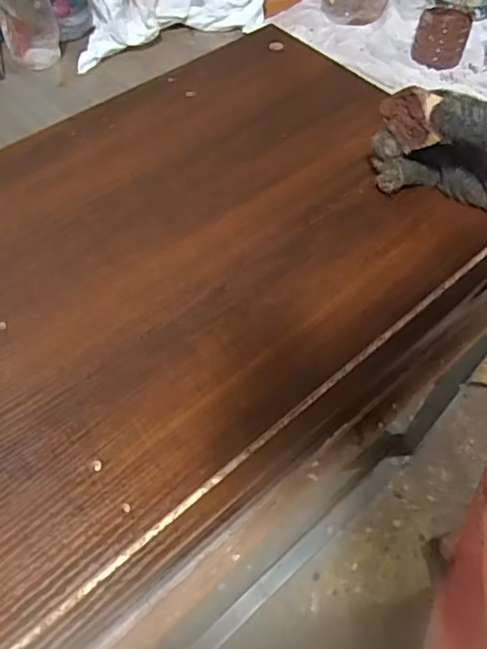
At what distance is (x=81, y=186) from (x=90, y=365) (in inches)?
6.89

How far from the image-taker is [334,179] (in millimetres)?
468

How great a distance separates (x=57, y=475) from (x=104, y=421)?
40mm

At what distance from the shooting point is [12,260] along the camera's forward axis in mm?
423

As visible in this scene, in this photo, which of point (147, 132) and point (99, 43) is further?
point (99, 43)

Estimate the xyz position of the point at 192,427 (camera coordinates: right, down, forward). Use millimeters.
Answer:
(-32, 64, 352)

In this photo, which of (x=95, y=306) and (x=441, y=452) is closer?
(x=95, y=306)

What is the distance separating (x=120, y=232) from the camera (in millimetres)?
435

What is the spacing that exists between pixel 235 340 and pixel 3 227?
217mm

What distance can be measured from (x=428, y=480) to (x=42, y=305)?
106.0 cm

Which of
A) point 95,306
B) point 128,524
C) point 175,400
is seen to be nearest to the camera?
point 128,524

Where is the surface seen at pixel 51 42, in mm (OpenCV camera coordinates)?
(-242, -355, 660)

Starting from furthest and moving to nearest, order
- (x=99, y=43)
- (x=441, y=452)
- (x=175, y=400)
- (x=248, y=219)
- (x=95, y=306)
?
(x=441, y=452)
(x=99, y=43)
(x=248, y=219)
(x=95, y=306)
(x=175, y=400)

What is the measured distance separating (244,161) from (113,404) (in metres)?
0.25

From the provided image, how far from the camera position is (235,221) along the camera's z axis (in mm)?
442

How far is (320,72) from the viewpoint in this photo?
0.55 metres

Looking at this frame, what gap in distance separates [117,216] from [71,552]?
24.9 cm

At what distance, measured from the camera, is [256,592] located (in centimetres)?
109.9

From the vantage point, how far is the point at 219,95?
0.52 meters

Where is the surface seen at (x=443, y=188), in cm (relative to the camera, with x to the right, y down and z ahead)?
(16.3, -11.2, 44.3)

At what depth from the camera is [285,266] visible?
16.34 inches

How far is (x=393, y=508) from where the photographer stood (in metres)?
1.21

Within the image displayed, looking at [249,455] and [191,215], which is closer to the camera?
[249,455]
